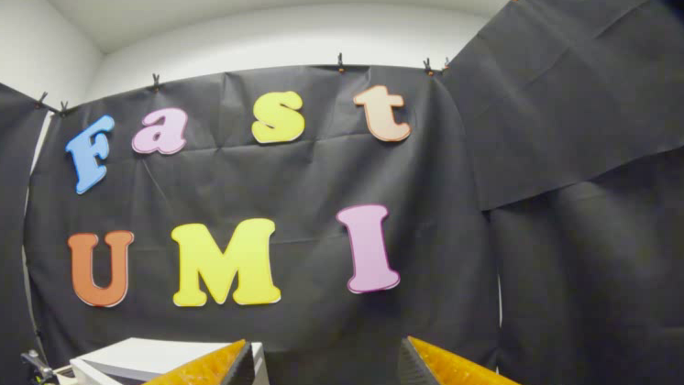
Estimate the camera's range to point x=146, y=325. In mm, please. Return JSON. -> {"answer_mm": 704}
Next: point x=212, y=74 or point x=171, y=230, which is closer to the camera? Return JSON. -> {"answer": "point x=171, y=230"}
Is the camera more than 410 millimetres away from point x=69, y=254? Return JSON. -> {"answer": true}
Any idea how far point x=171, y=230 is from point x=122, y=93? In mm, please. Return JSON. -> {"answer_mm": 788}
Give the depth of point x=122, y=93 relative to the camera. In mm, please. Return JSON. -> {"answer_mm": 964}
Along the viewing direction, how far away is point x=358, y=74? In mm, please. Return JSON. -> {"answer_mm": 1183}
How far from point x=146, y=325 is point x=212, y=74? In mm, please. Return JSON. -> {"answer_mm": 1154}
